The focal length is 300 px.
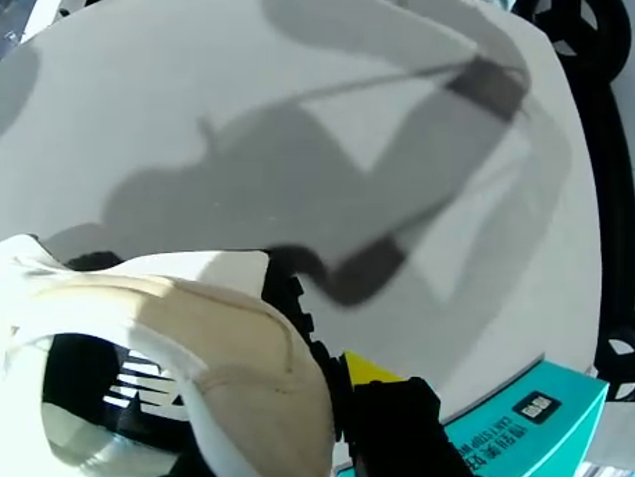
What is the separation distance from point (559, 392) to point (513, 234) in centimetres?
24.0

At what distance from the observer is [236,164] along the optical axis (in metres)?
0.245

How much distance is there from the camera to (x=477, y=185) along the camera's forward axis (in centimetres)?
30.8

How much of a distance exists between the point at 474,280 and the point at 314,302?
19.1 cm

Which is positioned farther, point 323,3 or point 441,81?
point 441,81

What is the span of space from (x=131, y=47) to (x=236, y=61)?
0.125 meters

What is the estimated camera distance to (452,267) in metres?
0.297

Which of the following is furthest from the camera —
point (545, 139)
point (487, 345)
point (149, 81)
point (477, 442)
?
point (545, 139)

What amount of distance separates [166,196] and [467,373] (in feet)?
1.263

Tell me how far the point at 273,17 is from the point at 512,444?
1.796 feet

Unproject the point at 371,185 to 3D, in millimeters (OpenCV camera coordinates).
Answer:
(51, -51, 274)

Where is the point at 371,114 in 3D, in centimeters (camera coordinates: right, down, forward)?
(5.3, -12.5, 27.5)

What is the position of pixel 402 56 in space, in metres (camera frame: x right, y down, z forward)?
(0.096, -0.214, 0.286)

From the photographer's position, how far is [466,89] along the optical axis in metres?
0.309

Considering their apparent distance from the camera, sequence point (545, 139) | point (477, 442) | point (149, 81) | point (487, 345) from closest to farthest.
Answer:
point (149, 81) < point (477, 442) < point (487, 345) < point (545, 139)

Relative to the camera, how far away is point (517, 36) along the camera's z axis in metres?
0.353

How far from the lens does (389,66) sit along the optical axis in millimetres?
282

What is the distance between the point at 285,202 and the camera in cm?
25.5

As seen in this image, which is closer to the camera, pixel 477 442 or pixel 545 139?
pixel 477 442

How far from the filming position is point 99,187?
0.697 feet

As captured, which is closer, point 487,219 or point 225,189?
point 225,189

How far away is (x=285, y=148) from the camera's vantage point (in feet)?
0.836

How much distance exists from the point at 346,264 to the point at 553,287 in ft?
1.185
